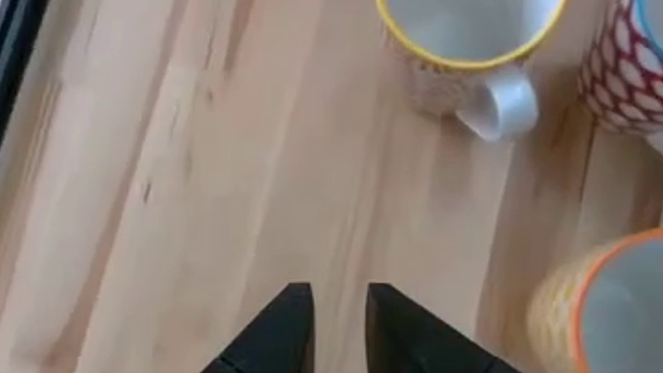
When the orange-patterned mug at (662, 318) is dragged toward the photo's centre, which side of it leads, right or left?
left
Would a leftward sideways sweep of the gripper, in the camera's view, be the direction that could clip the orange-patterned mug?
no
